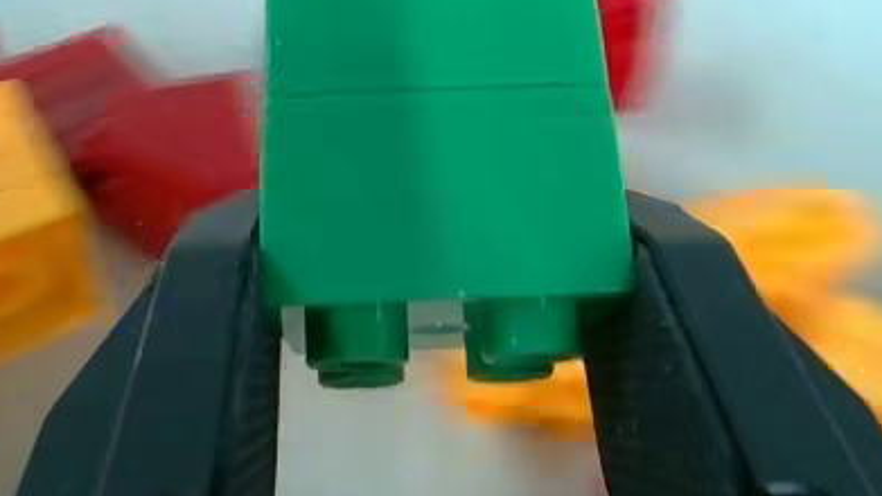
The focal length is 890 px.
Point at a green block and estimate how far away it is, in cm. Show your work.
Location: (436, 111)
Endpoints: (263, 156), (616, 140)
Size in pixels = sqrt((616 - 263)^2 + (156 - 140)^2) = 353 px
Real size: about 3.3 cm
Distance from the camera = focal length * real size / size in pixels = 890 * 3.3 / 353 = 8.3 cm
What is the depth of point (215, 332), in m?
0.068
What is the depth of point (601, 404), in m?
0.086
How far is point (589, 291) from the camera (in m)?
0.078
